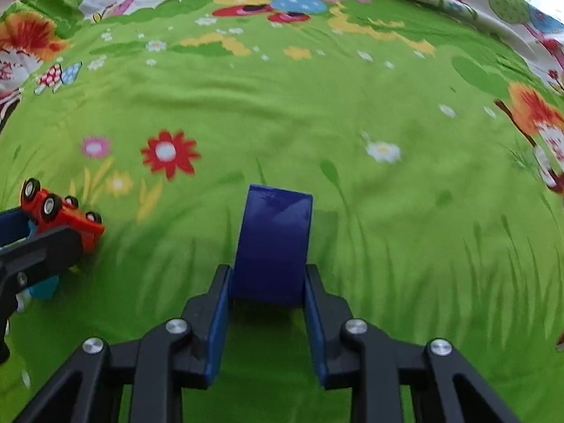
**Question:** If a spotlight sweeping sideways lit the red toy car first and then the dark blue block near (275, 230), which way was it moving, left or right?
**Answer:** right

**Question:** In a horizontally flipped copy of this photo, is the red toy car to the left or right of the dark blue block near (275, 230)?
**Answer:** right

